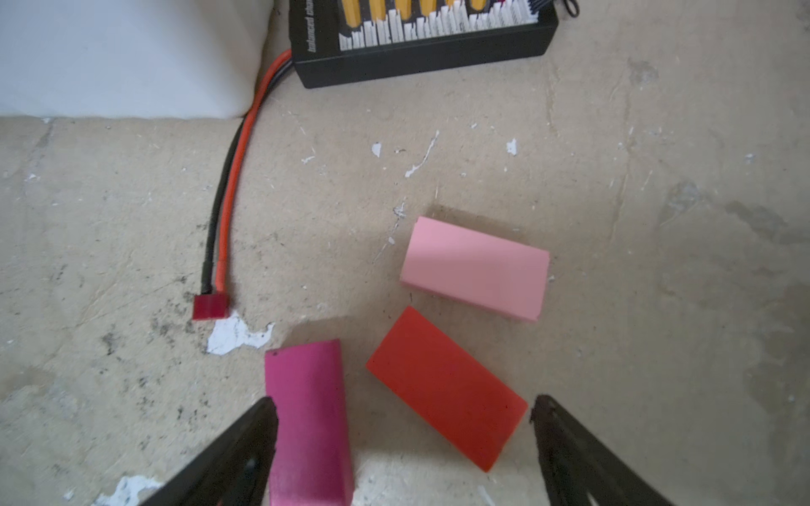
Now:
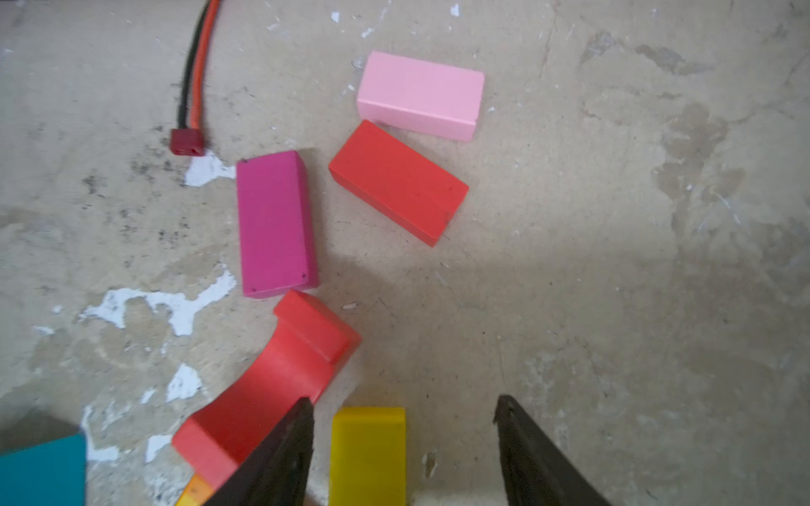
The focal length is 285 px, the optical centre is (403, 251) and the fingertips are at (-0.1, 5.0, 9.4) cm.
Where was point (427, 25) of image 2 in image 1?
[479, 165]
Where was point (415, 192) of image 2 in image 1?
[465, 409]
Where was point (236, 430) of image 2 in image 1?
out of view
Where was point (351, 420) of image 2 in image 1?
out of view
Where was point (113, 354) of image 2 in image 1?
out of view
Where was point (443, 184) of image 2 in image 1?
[499, 401]
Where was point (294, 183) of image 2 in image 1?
[330, 383]
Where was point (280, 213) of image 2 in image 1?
[311, 425]
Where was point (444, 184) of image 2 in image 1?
[500, 401]
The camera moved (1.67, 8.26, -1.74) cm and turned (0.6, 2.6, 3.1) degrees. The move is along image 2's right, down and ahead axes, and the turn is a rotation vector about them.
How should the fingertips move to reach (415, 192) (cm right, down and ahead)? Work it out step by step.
In image 1: (465, 409)
Lens distortion: small
Corrected for the turn = (465, 409) rotated by (-0.6, -2.6, -3.1) degrees = (460, 408)
Parallax in y = 408 − 192 = 216 px
Pixels from centre = 408 − 251 = 157 px
Depth = (focal length × move down − pixels from centre × move ahead) ÷ parallax = (285 × 8.26 − 157 × (-1.74)) ÷ 216 = (2354.1 − (-273.18)) ÷ 216 = 2627.28 ÷ 216 = 12.2 cm
Right of the camera = (x − centre x) × depth ÷ focal length = (415 − 403) × 12.2 ÷ 285 = 0.5 cm
Down from the camera = (y − centre y) × depth ÷ focal length = (192 − 251) × 12.2 ÷ 285 = -2.5 cm
From the fingertips = (right, down, depth) − fingertips = (0.5, -2.5, 12.2) − (-0.1, 5.0, 9.4) = (0.6, -7.5, 2.8) cm
If I closed now, would that point be between the fingertips? no
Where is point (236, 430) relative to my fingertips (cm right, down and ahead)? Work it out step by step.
In image 1: out of view, so can't triangulate
Estimated depth ≈ 10.1 cm
Right of the camera ≈ -5.9 cm
Down from the camera ≈ 5.9 cm
From the fingertips = (right, down, depth) − fingertips = (-5.9, 5.9, 10.1) − (-0.1, 5.0, 9.4) = (-5.8, 0.9, 0.7) cm
If I closed now, would that point be between the fingertips? no
